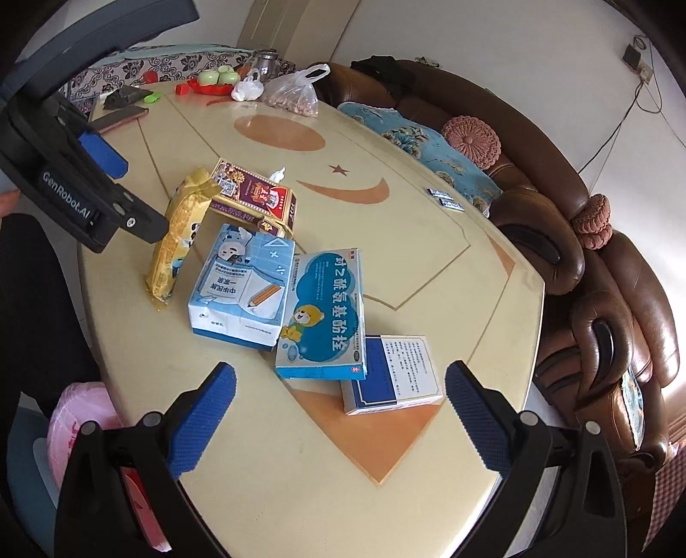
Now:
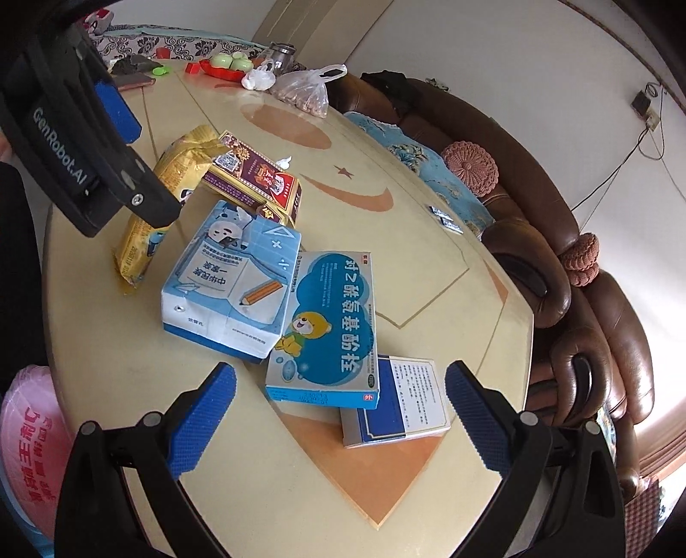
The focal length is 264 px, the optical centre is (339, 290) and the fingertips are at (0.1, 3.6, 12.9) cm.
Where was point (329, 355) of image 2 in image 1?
[322, 338]
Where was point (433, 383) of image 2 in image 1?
[425, 357]
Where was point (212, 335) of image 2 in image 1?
[231, 333]
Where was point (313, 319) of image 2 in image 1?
[309, 311]
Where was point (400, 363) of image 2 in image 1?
[391, 341]
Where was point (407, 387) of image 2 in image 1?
[398, 361]
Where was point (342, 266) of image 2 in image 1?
[332, 264]
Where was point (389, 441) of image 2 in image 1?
[384, 408]
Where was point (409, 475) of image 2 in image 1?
[408, 439]
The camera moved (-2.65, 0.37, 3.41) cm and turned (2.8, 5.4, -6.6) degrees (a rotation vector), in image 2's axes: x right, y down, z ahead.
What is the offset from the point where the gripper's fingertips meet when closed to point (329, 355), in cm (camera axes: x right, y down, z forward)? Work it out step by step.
In image 1: (322, 338)
Lens distortion: small
Corrected for the turn = (322, 338) rotated by (-2.8, -5.4, 6.6) degrees = (290, 348)
Parallax in x = 290 - 329 = -39 px
Pixels from centre = 290 - 339 = -49 px
Depth = (focal length * move right - pixels from centre * move ahead) / parallax = (264 * (-2.65) - (-49) * 3.41) / (-39) = (-699.6 - (-167.09)) / (-39) = -532.51 / (-39) = 13.7 cm
Right of the camera ~ -0.6 cm
Down from the camera ~ 3.5 cm
From the fingertips = (right, down, depth) - fingertips = (-0.6, 3.5, 13.7) - (0.1, 3.6, 12.9) = (-0.7, -0.1, 0.8) cm
Between the fingers? maybe
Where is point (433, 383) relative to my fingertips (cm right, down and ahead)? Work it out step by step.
In image 1: (425, 357)
Lens distortion: too large to triangulate
Depth ~ 18.7 cm
Right of the camera ~ 7.3 cm
Down from the camera ~ 7.3 cm
From the fingertips = (right, down, depth) - fingertips = (7.3, 7.3, 18.7) - (0.1, 3.6, 12.9) = (7.2, 3.7, 5.8) cm
Between the fingers? no
